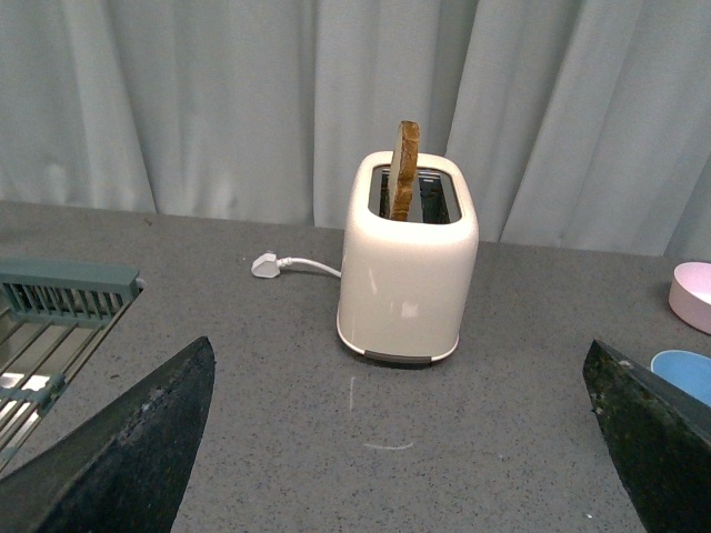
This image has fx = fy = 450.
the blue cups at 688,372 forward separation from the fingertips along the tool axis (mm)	222
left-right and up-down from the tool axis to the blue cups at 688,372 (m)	0.29 right, then 0.21 down
